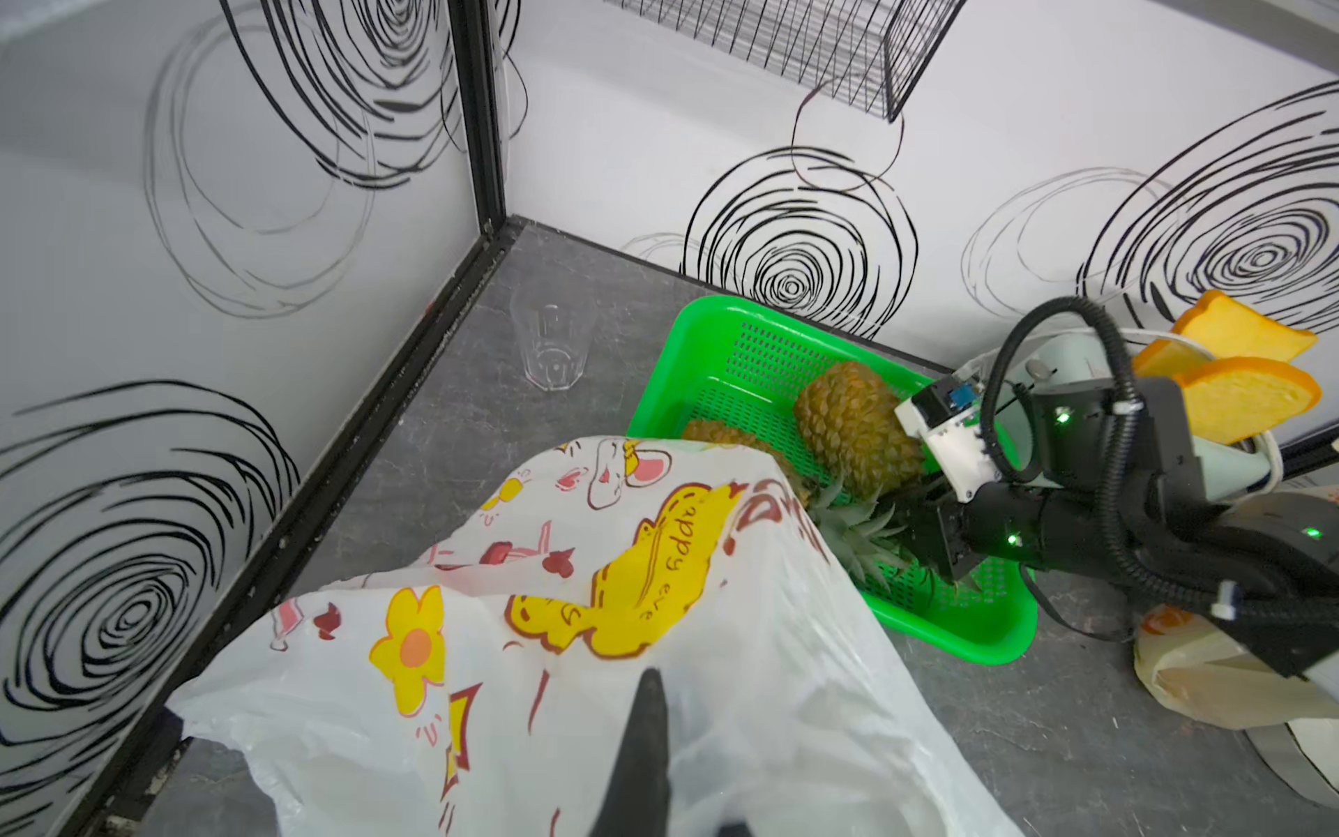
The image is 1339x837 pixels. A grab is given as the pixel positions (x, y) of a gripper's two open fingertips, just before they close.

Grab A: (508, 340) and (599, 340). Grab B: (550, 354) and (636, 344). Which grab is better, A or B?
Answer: A

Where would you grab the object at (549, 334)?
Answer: [[508, 325], [598, 331]]

